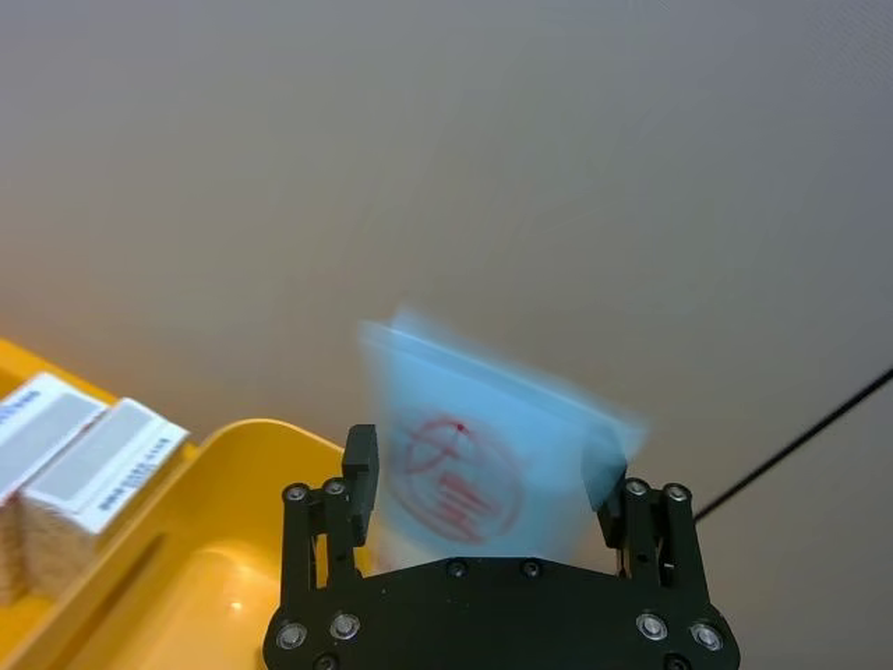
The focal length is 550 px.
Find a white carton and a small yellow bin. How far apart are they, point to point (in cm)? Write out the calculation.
White carton: pixel (76, 501), depth ~ 22.3 cm
Small yellow bin: pixel (182, 592), depth ~ 30.9 cm
Gap in the image plane ~ 7.8 cm
Depth gap = 30.9 - 22.3 = 8.6 cm
Straight-line distance = sqrt(gap in the image plane**2 + depth gap**2) = sqrt(7.8**2 + 8.6**2) = 11.6 cm
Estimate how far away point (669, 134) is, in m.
0.17
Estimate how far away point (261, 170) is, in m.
0.22
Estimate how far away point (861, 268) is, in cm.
18.0
